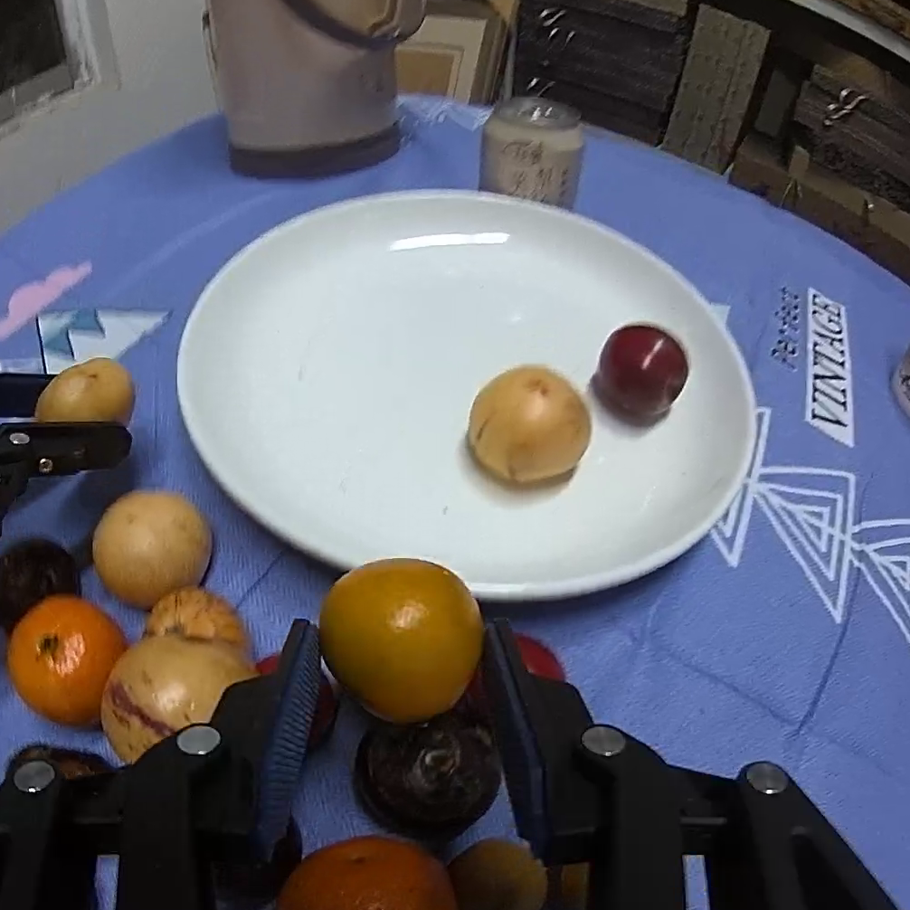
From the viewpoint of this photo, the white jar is 11 inches away.
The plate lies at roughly 10 inches from the camera.
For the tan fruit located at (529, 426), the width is 2 inches.
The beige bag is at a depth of 11 inches.
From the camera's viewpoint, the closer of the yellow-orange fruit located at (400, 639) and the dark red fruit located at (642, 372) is the yellow-orange fruit.
